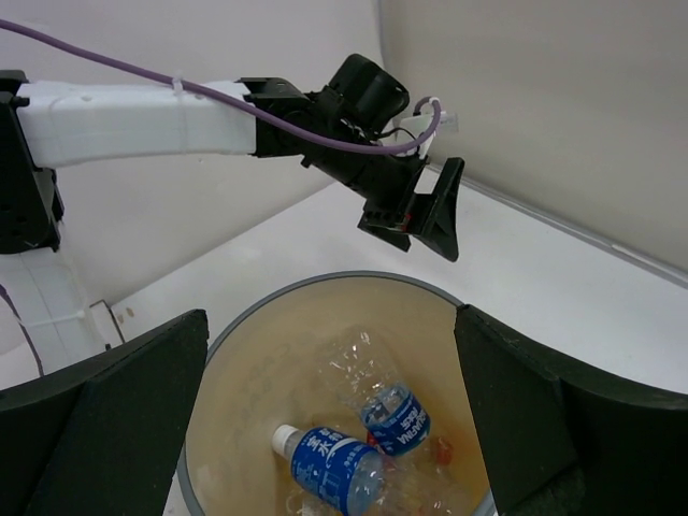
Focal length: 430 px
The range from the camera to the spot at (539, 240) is 727mm.
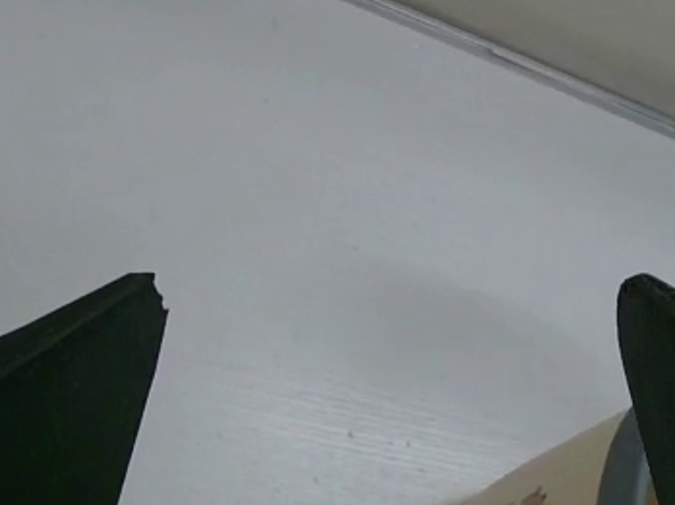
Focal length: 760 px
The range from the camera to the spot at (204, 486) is 485mm.
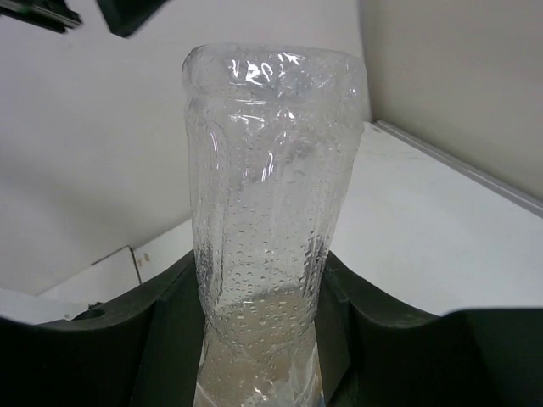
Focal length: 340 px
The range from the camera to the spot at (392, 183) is 733mm.
